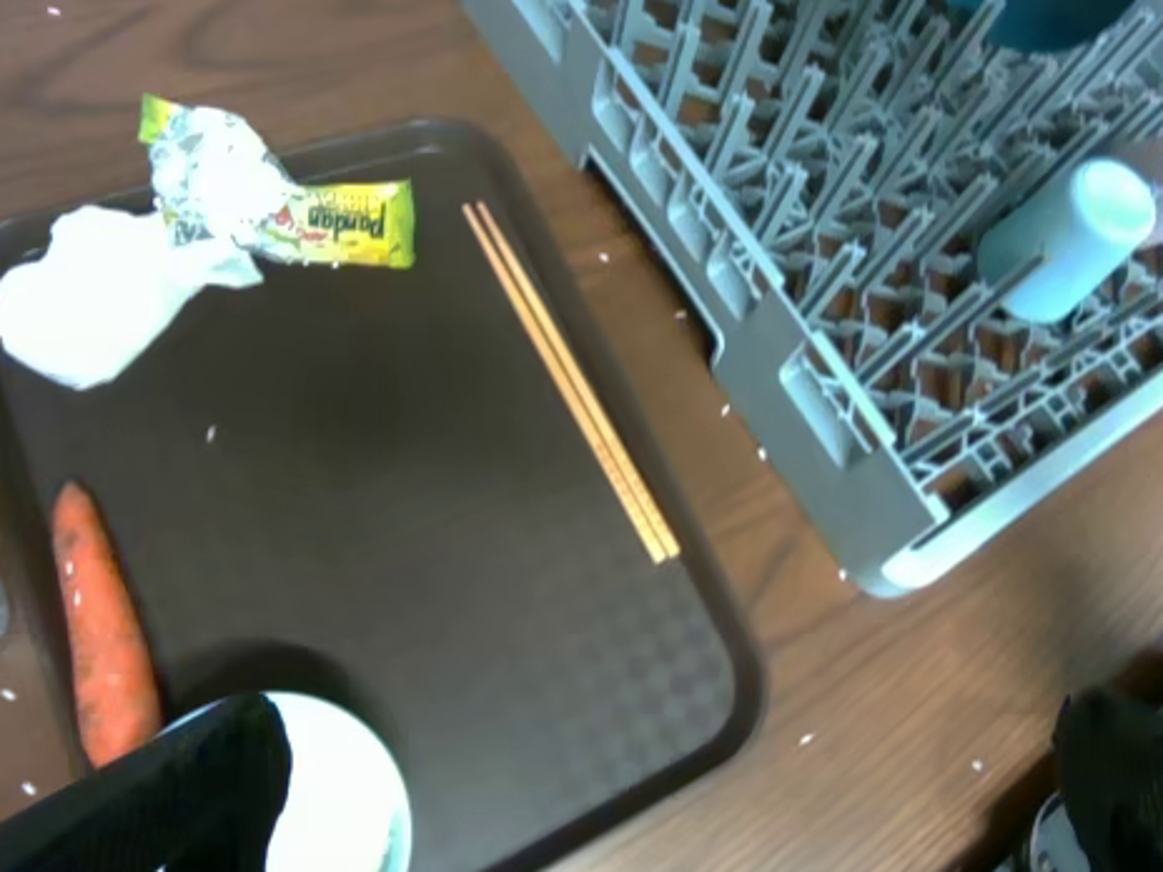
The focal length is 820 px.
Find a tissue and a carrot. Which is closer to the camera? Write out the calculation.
Tissue: pixel (86, 304), depth ≈ 39.9 cm
Carrot: pixel (114, 682), depth ≈ 34.2 cm
Compare the depths: 34.2 < 39.9
Closer: carrot
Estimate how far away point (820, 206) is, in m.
0.514
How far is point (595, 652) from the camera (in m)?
0.415
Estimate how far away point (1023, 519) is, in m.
0.504
